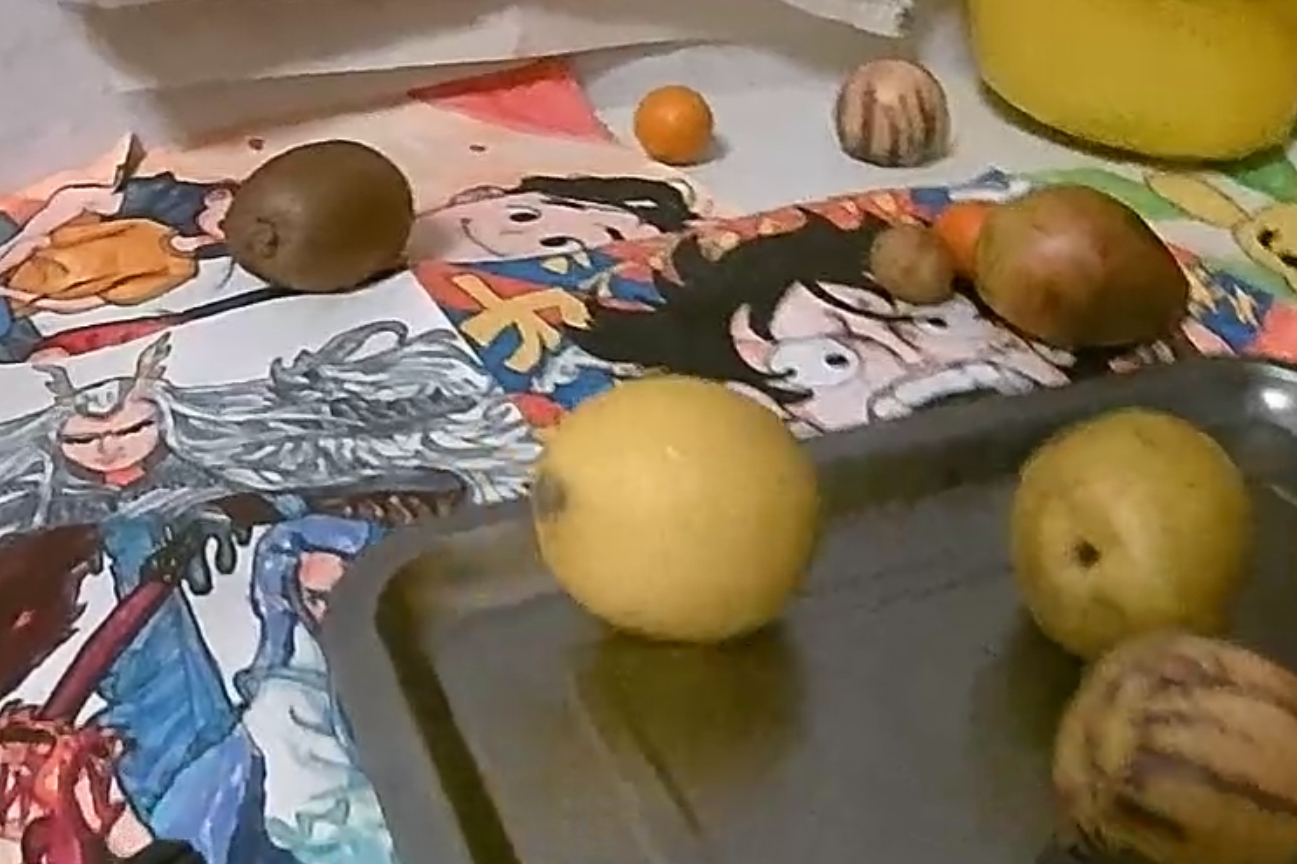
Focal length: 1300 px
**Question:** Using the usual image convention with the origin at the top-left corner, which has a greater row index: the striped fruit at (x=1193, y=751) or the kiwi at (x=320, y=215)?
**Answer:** the striped fruit

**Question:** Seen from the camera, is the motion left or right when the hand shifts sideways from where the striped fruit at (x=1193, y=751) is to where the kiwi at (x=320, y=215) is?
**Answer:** left

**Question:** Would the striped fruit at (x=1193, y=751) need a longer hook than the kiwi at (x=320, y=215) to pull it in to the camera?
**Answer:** no

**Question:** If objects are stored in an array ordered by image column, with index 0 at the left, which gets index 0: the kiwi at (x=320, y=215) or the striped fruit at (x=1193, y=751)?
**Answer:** the kiwi

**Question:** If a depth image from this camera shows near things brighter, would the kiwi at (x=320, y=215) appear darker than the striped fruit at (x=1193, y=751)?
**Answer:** yes

